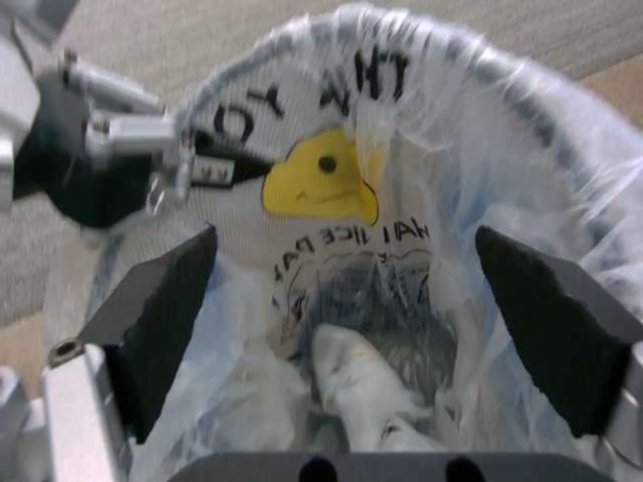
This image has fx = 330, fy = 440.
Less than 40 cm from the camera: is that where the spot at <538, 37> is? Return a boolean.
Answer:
False
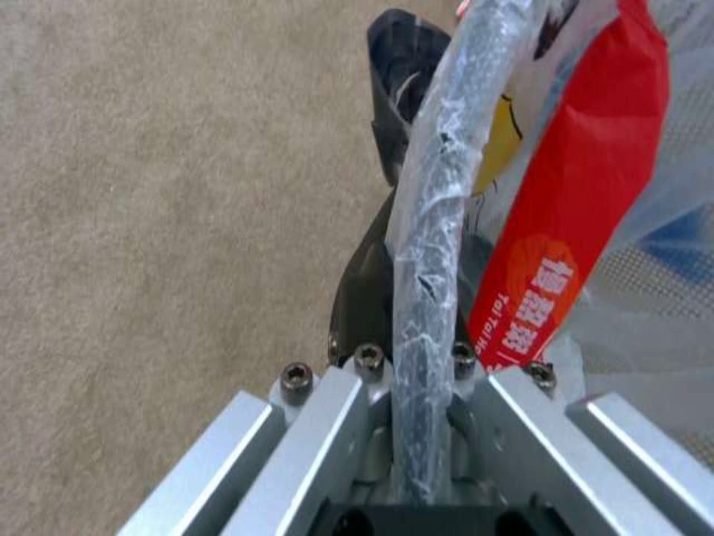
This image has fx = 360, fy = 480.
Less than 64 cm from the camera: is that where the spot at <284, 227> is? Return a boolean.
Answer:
True
